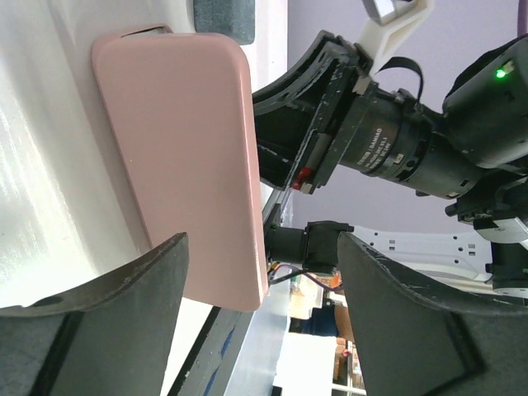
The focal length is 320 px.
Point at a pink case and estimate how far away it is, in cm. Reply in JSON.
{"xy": [176, 90], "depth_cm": 14.5}
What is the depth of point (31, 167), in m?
0.132
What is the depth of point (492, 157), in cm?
19.5
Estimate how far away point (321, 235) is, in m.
0.530
